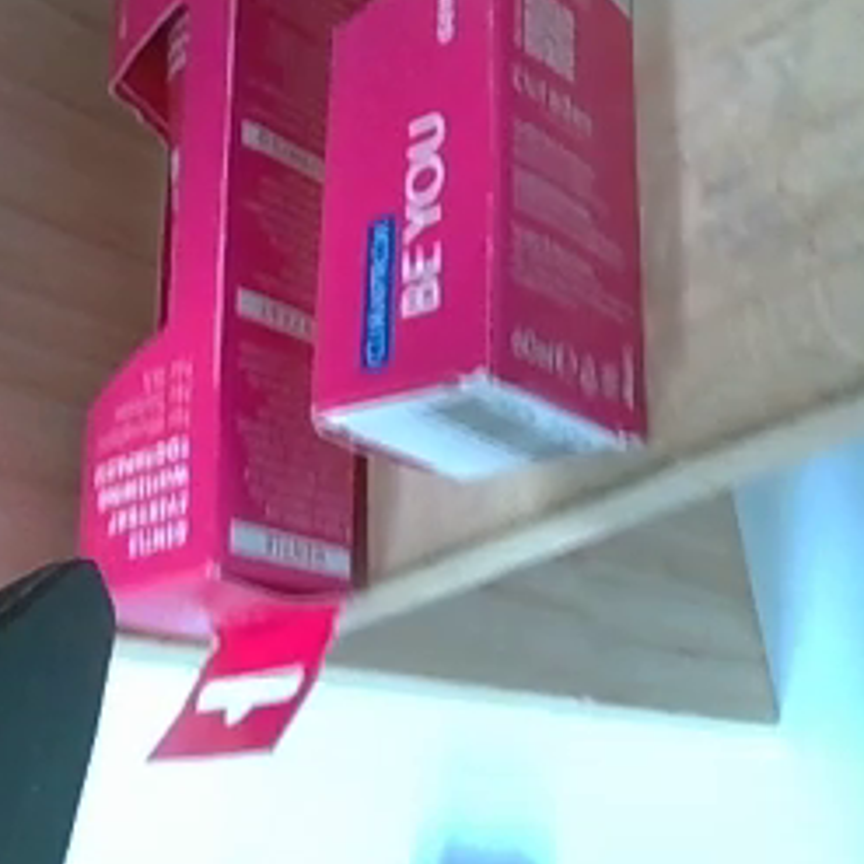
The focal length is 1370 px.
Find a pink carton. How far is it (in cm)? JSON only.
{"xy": [480, 211], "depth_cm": 17.8}
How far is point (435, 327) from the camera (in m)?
0.18
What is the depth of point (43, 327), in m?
0.25
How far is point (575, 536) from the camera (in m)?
0.22
